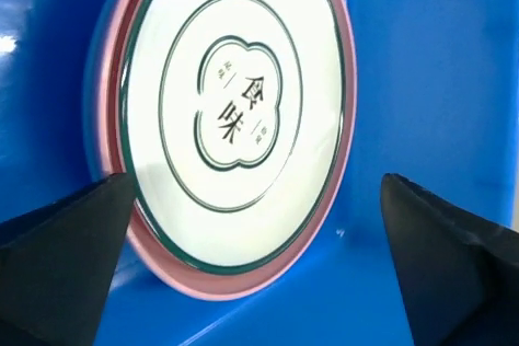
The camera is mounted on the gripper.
How far is it from the fingertips to the plate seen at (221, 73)?
[A] 83 mm
[B] 133 mm
[C] 52 mm
[D] 32 mm
[A] 83 mm
